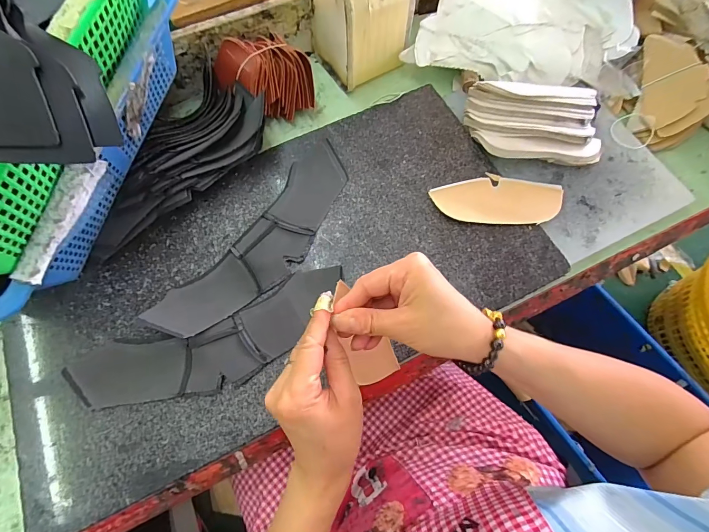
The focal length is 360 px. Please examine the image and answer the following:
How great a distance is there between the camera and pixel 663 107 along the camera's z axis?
50.4cm

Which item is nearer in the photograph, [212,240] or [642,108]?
[212,240]

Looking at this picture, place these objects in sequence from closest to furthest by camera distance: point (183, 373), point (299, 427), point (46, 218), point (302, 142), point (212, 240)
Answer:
point (299, 427) < point (46, 218) < point (183, 373) < point (212, 240) < point (302, 142)

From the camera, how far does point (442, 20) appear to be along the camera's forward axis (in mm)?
553

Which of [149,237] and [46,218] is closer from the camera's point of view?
[46,218]

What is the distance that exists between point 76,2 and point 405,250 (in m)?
0.37

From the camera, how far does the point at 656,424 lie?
0.887 ft

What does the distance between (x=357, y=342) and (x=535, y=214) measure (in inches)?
12.18

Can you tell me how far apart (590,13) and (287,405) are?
2.352 ft

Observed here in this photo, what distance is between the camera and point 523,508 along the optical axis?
25.7 centimetres

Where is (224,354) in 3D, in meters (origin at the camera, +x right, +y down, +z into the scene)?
(-0.143, 0.098, 0.391)

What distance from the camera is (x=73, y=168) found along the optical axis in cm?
33.0

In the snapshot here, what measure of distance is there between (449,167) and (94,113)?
388 mm

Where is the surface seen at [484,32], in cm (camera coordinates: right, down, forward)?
(19.2, -34.4, 52.5)

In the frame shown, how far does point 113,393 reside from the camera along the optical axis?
1.258ft

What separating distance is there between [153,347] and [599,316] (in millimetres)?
790

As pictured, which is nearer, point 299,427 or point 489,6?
point 299,427

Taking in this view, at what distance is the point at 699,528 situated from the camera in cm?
19.6

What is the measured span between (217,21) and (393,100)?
0.899 feet

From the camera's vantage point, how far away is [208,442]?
0.37m

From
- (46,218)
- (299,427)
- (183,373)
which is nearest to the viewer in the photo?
(299,427)

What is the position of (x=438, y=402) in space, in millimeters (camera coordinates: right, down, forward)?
(115, 186, 486)

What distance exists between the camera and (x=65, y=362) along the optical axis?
1.291 feet
